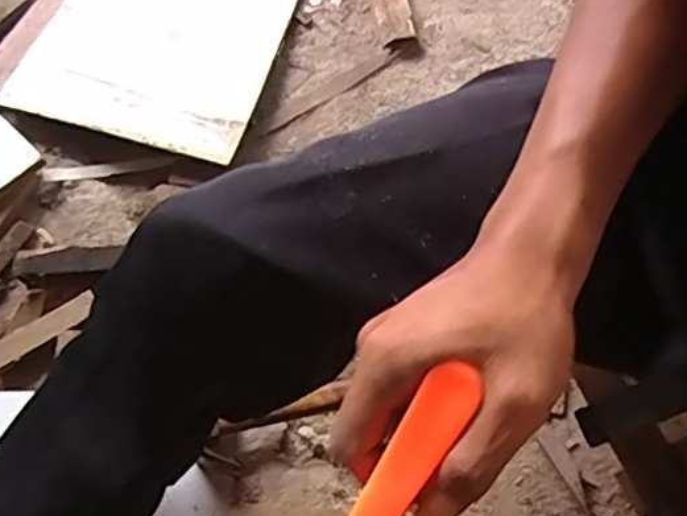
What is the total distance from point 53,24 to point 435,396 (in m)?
0.76

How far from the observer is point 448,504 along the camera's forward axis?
0.946ft

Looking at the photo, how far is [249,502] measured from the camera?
620mm

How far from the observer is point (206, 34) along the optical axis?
875 millimetres

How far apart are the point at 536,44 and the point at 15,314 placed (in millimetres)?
653

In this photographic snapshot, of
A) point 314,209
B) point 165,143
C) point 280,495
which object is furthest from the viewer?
point 165,143

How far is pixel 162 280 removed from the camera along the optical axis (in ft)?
1.47

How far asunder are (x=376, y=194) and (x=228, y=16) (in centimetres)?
55.2

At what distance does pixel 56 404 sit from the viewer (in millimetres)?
489

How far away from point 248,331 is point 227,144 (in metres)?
0.38

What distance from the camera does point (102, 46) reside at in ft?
2.80

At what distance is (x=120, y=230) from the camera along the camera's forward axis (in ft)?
2.46

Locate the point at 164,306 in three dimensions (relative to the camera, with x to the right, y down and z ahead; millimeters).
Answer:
(-109, 29, 449)

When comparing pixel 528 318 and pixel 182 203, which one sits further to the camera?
pixel 182 203

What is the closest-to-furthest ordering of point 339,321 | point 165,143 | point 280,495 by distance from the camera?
point 339,321 → point 280,495 → point 165,143

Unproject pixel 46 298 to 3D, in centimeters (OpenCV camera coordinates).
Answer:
(-28.3, 3.8, 70.1)

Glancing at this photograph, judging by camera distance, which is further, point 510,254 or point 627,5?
point 627,5

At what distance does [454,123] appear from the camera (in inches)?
17.78

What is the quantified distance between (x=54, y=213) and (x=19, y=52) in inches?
8.68

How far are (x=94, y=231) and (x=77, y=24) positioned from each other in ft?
0.95

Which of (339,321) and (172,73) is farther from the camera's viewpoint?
(172,73)

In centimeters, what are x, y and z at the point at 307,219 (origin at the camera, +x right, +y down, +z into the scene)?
(-2.1, -2.3, 42.9)

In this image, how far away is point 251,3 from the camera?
91.1 centimetres
